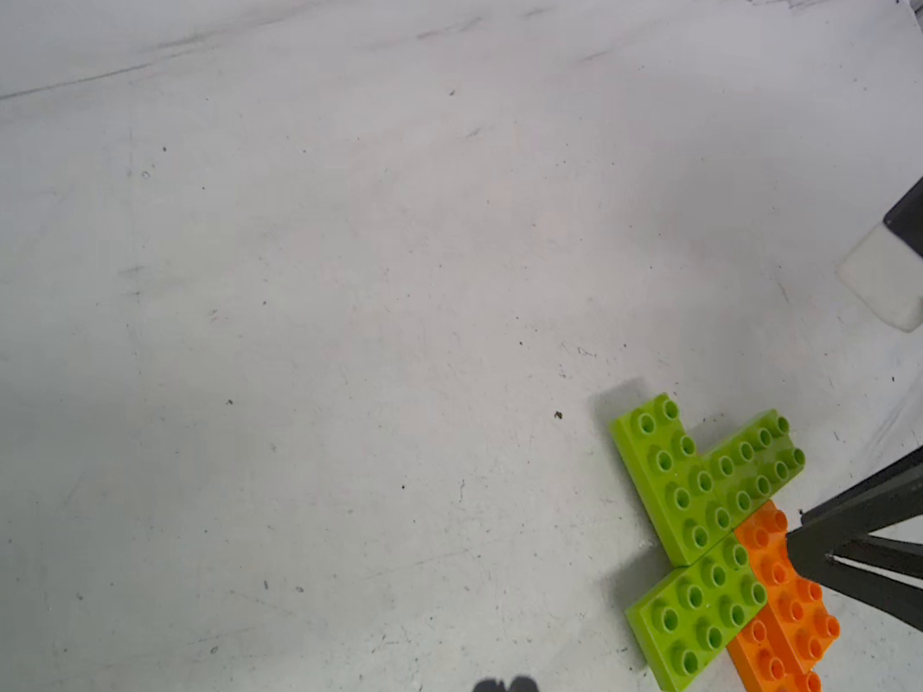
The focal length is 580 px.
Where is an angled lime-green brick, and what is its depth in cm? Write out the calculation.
Position in the image: (707, 599)
Opposite edges: (667, 576), (726, 644)
Apparent span = √((726 - 667)² + (644 - 576)²) = 90 px
Physical span ≈ 3.6 cm
Distance from the camera = focal length × physical span / apparent span = 580 × 3.6 / 90 = 23.2 cm
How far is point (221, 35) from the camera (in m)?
0.232
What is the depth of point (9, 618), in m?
0.152
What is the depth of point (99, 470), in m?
0.170
